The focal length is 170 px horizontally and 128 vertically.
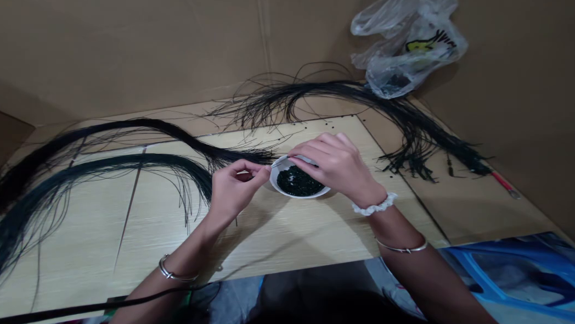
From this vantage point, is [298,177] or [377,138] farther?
[377,138]

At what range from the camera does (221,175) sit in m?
0.224

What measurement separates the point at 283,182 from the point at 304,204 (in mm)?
68

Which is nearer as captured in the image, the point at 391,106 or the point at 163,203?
the point at 163,203

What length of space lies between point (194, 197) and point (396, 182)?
40.0cm

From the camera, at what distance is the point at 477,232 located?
301 millimetres

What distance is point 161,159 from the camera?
1.257 feet

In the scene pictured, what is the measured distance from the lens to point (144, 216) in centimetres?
30.6

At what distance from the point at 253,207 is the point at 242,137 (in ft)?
0.732

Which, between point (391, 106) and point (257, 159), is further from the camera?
point (391, 106)

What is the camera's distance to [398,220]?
0.786 feet

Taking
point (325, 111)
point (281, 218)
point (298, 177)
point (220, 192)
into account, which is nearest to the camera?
point (220, 192)

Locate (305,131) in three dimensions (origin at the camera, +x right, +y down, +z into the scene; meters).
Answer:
(0.042, -0.099, 0.435)

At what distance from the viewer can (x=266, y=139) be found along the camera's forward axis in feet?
1.379

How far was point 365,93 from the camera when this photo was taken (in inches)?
20.24

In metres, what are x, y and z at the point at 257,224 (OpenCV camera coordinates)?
(-0.055, 0.150, 0.296)

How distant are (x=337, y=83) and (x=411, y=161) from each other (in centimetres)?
36.9

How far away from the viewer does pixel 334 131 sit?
1.445ft

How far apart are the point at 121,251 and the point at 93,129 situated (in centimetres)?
43.4

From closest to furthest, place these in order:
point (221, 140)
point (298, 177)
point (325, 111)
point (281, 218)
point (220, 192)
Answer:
point (220, 192)
point (281, 218)
point (298, 177)
point (221, 140)
point (325, 111)

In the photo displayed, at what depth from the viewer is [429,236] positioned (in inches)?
11.39

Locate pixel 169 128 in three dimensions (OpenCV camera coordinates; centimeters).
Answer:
(-30.7, -11.5, 42.9)

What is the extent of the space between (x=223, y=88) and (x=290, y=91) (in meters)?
0.191
